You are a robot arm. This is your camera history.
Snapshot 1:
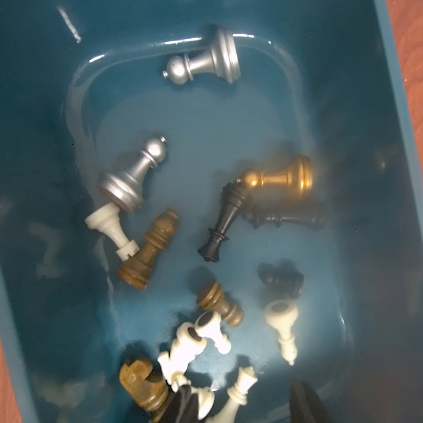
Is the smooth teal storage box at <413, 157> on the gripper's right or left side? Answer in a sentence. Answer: To reach the smooth teal storage box at <413, 157>, the hand has to go right.
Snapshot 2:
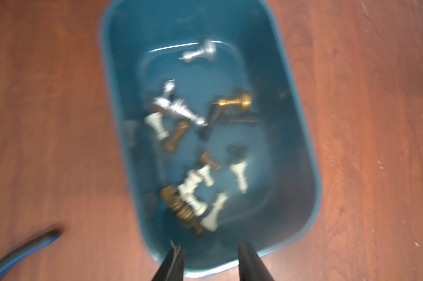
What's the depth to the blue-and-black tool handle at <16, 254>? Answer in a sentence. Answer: Relative to the camera, the blue-and-black tool handle at <16, 254> sits at a depth of 6.4 in.
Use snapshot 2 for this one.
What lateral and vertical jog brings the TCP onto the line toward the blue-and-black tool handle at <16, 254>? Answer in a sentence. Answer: Centering the claw on the blue-and-black tool handle at <16, 254> means moving it 7.6 in left and 2.7 in down.
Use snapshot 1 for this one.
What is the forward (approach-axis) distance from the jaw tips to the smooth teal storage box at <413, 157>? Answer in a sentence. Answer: The approach depth from the fingertips to the smooth teal storage box at <413, 157> is about 2.2 in.
